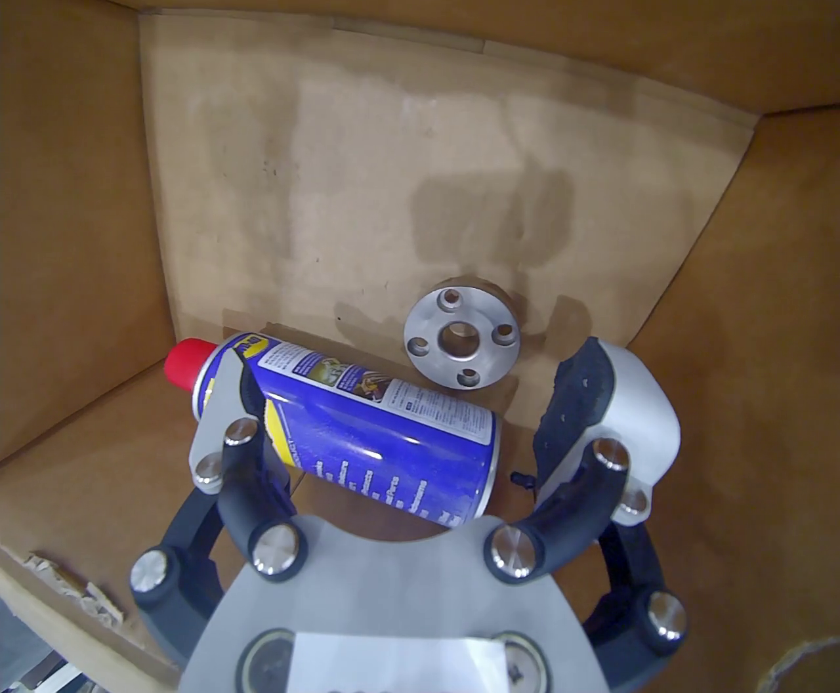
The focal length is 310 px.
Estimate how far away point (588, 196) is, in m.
0.127
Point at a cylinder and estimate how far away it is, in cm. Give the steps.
Position in the image: (412, 448)
Edge pixels: (312, 473), (350, 364)
Apparent size = √((350 − 312)² + (473 − 364)²) = 115 px
Real size ≈ 5.7 cm
Distance = focal length × real size ÷ apparent size = 310 × 5.7 ÷ 115 = 15.4 cm
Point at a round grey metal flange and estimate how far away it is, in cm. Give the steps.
Position in the image: (462, 338)
Edge pixels: (404, 337), (520, 337)
Apparent size = 520 − 404 = 116 px
Real size ≈ 5.4 cm
Distance = focal length × real size ÷ apparent size = 310 × 5.4 ÷ 116 = 14.4 cm
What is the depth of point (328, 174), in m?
0.153
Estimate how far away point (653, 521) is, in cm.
10.1
